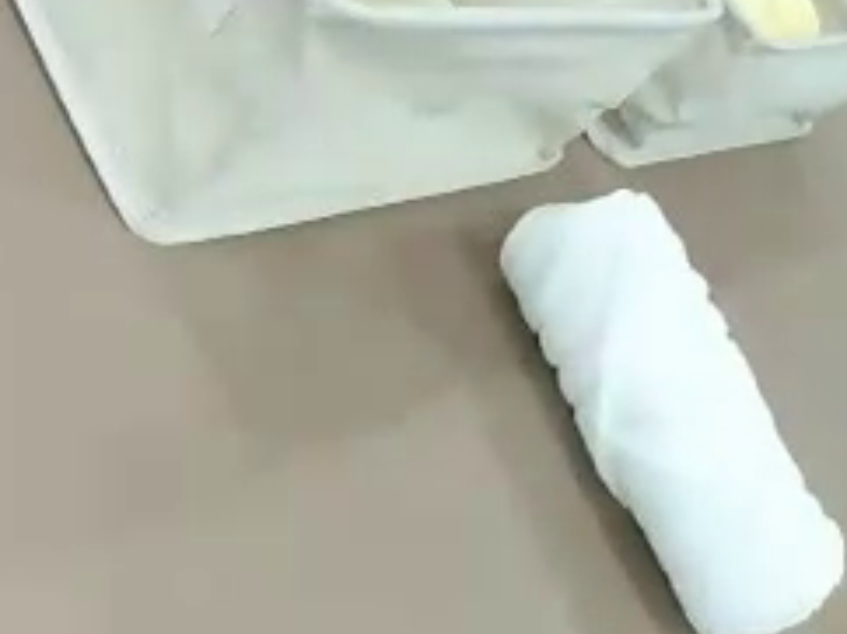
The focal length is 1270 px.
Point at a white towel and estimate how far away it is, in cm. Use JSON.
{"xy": [666, 404], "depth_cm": 54.0}
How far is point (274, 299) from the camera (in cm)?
49.6
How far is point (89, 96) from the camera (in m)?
0.463
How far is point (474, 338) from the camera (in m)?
0.561
